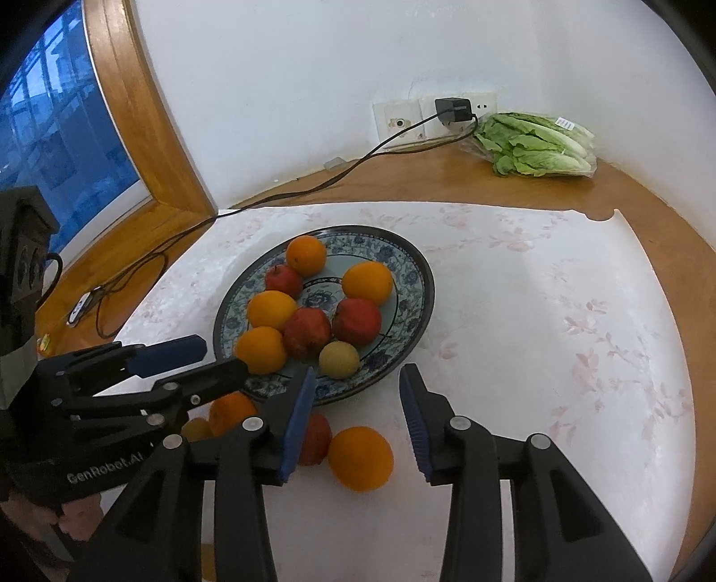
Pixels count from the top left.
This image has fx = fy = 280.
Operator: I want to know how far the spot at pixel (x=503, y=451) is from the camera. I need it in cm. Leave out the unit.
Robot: 6.7
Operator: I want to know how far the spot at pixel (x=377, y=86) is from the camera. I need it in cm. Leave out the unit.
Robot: 37.2
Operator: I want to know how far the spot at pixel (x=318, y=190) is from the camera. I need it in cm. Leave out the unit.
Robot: 39.5
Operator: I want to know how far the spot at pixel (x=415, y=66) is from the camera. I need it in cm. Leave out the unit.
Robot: 35.2
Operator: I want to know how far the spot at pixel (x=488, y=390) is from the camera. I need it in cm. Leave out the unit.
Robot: 14.4
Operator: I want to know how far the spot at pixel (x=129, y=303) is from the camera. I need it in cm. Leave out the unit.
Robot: 32.5
